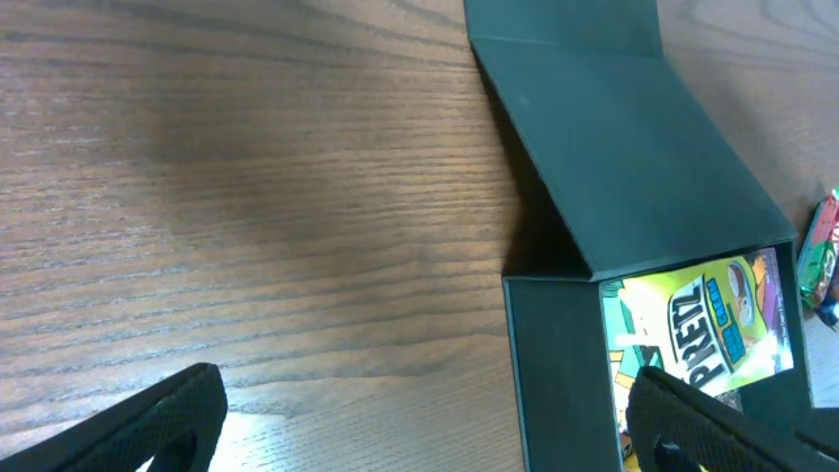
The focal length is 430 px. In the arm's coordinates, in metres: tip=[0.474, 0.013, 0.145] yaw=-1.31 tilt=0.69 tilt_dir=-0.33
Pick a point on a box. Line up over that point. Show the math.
Box: pixel (662, 203)
Going straight down, the gripper lands at: (303, 322)
Offset right in the image ≈ 0.201 m
Offset up in the image ≈ 0.073 m
Image right, in the arm's axes = (cos(yaw), sin(yaw)) = (cos(-1.31), sin(-1.31)) = (0.258, -0.966)
Image up, in the arm's axes = (-sin(yaw), cos(yaw)) = (0.966, 0.258)
Move = offset right · image right + offset up · image up = 0.201 · (0.258, -0.966) + 0.073 · (0.966, 0.258) = (0.122, -0.175) m
Goal = tip + move = (0.474, 0.013) + (0.122, -0.175) = (0.596, -0.162) m
Distance to move = √(0.122² + (-0.175)²) = 0.213 m
Lined up to begin with (within 0.02 m)? 0.213 ≥ 0.02, so no
